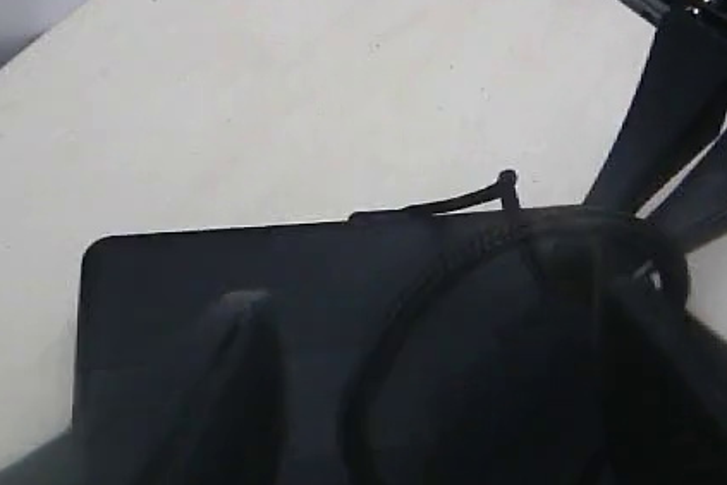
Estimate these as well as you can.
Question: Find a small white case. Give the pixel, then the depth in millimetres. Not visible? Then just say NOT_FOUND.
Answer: NOT_FOUND

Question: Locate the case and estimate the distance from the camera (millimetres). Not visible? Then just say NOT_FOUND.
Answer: <213, 286>, 370 mm

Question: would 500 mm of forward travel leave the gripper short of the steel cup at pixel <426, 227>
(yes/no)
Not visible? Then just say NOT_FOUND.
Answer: NOT_FOUND

